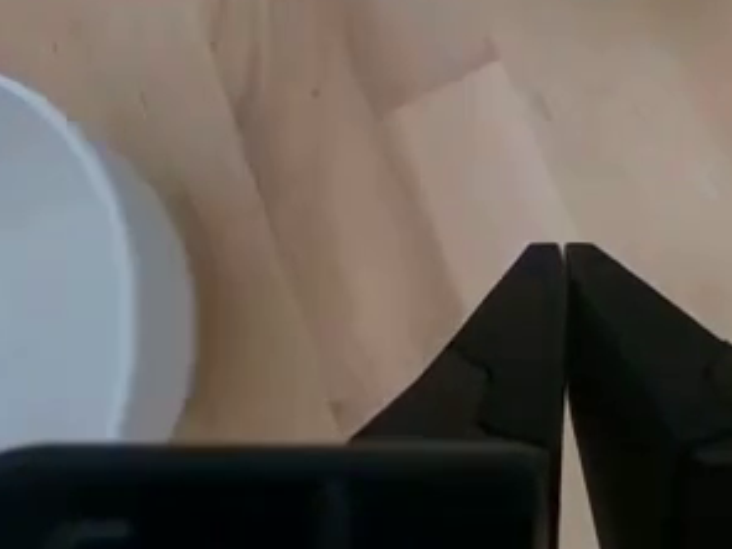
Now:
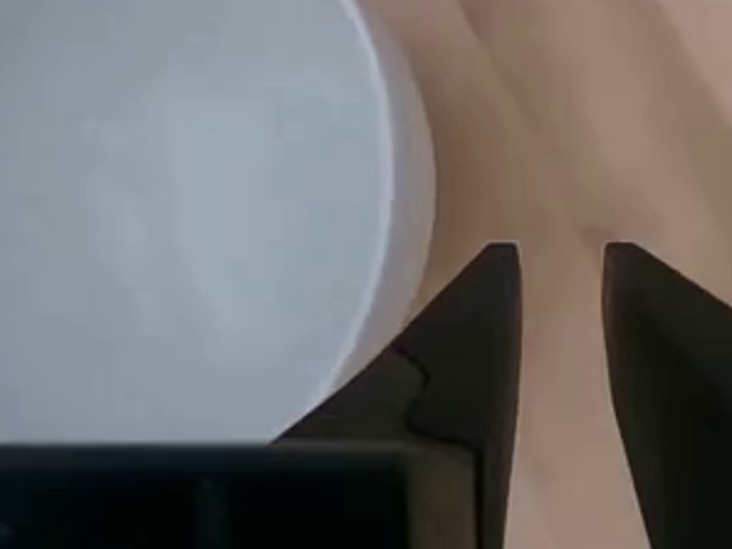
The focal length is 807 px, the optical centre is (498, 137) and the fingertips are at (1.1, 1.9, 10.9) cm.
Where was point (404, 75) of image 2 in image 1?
[160, 222]
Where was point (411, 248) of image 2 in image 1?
[161, 389]
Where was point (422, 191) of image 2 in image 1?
[176, 333]
